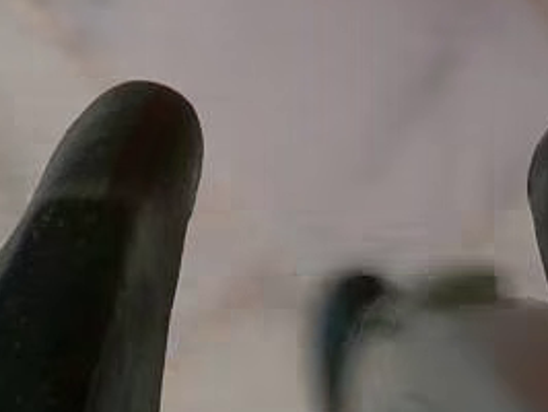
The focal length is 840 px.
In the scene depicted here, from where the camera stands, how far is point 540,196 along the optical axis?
0.103 m

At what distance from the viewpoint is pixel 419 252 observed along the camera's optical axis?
2.105 feet

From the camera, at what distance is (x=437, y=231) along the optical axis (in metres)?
0.642

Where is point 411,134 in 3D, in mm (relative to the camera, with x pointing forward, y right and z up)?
(644, 106, 56)

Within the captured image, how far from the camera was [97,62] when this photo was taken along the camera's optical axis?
2.115 ft

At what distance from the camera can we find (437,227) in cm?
64.2

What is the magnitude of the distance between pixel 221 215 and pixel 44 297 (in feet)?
1.909

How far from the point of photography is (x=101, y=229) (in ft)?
0.226

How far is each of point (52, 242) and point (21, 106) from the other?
2.003 feet

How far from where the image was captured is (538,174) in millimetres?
104

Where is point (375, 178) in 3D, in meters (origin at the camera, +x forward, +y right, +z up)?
(0.642, 0.078, 0.023)

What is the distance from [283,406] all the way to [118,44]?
30.4 centimetres

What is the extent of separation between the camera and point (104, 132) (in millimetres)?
89

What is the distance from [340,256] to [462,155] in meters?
0.123

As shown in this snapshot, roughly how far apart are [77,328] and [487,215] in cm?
60.9

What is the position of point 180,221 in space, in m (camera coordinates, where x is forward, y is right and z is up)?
(0.097, -0.011, -0.002)

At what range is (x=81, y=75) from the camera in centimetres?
64.5
